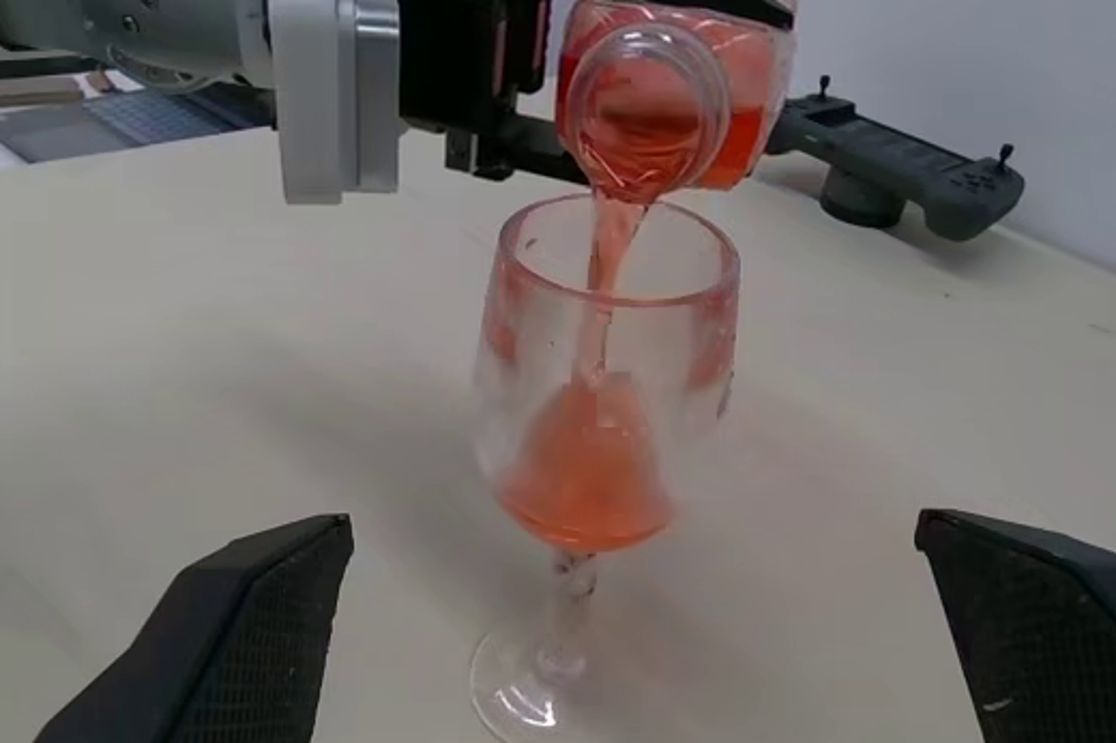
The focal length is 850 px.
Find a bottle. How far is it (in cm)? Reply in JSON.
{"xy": [670, 91], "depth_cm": 19.5}
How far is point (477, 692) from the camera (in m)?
0.299
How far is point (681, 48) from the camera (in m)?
0.192
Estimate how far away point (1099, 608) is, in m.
0.072
